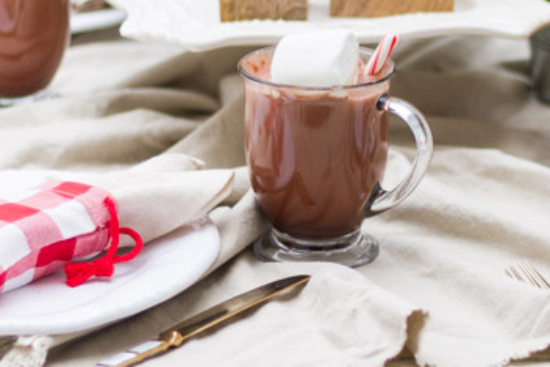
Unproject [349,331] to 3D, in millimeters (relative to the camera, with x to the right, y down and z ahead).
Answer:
(50, 100, 860)

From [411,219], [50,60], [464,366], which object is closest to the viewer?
[464,366]

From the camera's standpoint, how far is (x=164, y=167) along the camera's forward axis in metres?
1.06

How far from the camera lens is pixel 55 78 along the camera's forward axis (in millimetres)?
1431

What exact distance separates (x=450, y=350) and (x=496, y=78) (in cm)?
58

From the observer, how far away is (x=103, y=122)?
1.26m

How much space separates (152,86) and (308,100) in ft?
1.58

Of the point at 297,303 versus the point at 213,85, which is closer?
the point at 297,303

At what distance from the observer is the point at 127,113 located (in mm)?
1288

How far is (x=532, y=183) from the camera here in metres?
1.10

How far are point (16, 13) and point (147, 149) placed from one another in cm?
20

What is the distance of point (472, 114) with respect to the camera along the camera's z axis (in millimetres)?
1331

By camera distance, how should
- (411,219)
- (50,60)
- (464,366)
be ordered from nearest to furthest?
(464,366), (411,219), (50,60)

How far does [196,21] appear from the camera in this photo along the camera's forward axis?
1232mm

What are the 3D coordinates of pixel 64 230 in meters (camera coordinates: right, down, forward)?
(-0.15, 0.03, 0.90)

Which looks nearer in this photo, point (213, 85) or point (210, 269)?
point (210, 269)

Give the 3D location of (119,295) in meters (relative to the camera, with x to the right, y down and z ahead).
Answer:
(-0.10, 0.08, 0.87)

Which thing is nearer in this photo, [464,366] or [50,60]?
[464,366]

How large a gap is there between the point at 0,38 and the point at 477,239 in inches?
21.6

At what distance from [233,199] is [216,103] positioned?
32 centimetres

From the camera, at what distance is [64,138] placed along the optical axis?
4.00 ft

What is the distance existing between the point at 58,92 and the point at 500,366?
2.31ft

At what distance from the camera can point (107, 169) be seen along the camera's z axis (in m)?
1.20
